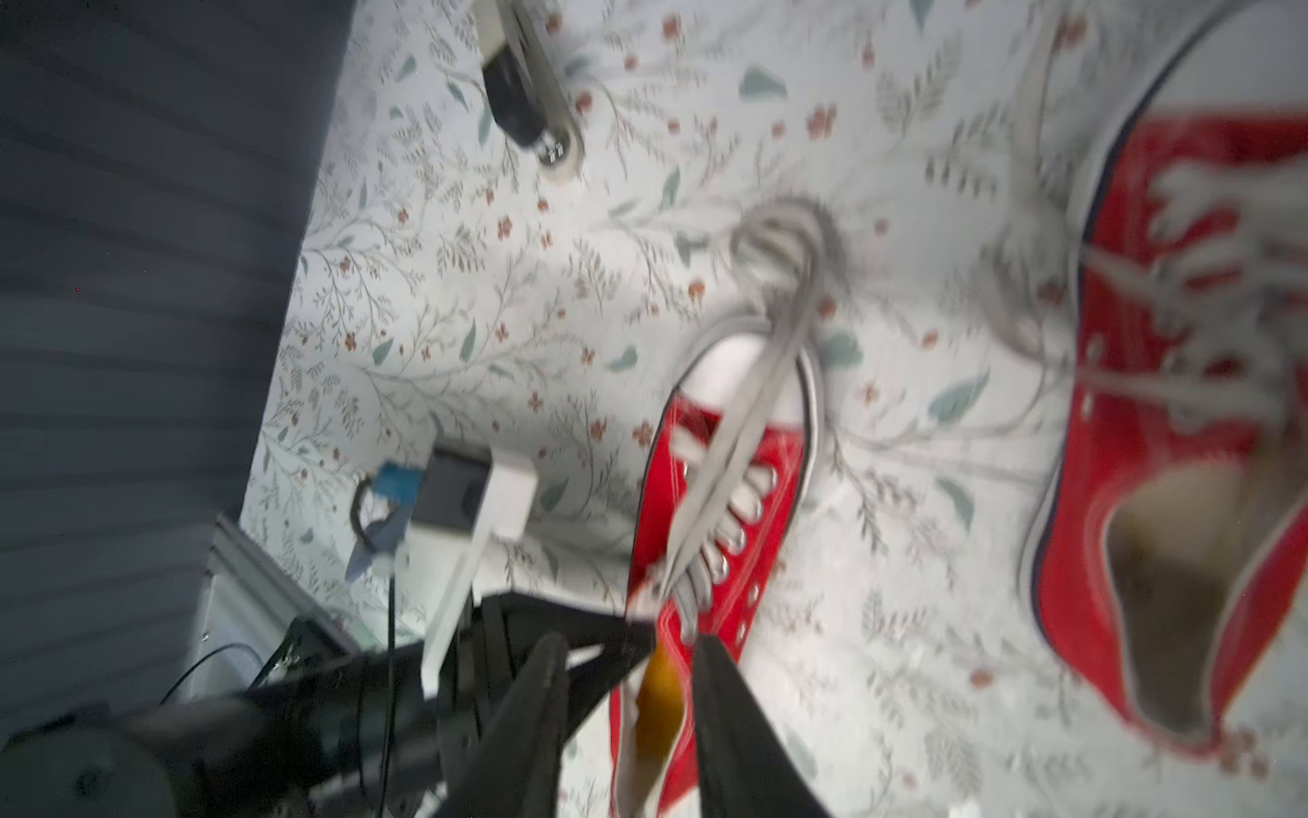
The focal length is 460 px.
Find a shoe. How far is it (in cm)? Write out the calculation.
Position in the image: (742, 413)
Edges: (643, 485), (784, 537)
Size in the image = sqrt((784 - 643)^2 + (537 - 485)^2) = 150 px
Physical size ≈ 7.9 cm
Depth = focal length * physical size / size in the image = 460 * 7.9 / 150 = 24.2 cm
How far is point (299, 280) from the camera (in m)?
0.50
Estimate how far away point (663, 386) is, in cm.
29.9
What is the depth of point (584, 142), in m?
0.34
